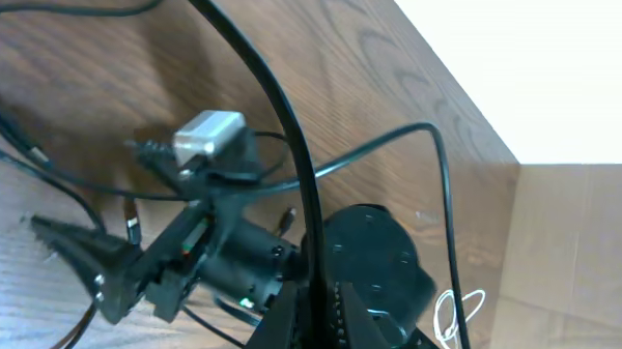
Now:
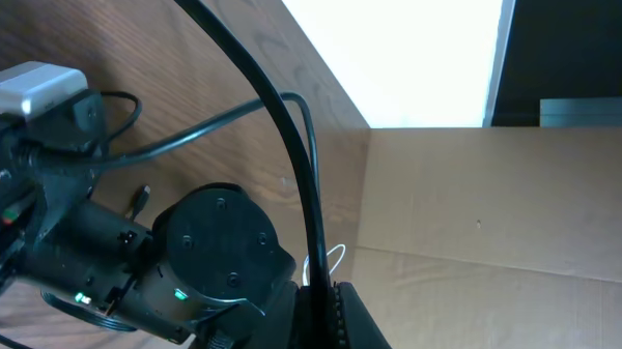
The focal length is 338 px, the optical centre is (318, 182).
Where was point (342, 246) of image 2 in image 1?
[481, 293]
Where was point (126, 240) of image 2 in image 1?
[277, 254]
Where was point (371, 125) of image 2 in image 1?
[520, 160]
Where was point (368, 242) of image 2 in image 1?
[515, 293]
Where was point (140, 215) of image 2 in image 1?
[287, 233]
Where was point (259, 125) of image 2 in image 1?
[396, 158]
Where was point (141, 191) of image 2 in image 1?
[288, 213]
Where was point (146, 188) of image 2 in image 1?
[292, 211]
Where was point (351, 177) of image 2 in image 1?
[495, 216]
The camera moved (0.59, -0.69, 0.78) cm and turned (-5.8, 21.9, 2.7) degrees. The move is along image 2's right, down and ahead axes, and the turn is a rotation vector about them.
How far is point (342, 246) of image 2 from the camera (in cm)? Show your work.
Same point in image 1: (481, 293)
Lens distortion: small
With the camera's turn undone = (481, 293) rotated by (5.8, -21.9, -2.7) degrees = (342, 243)
Disparity in y = 243 - 246 = -3 px, too small to triangulate
Depth by eye ≈ 98.3 cm
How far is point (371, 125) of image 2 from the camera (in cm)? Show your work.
Same point in image 1: (520, 160)
Lens distortion: small
With the camera's turn undone = (520, 160) rotated by (5.8, -21.9, -2.7) degrees = (371, 125)
Disparity in x = 371 - 371 = 0 px, too small to triangulate
Depth by eye ≈ 112.9 cm
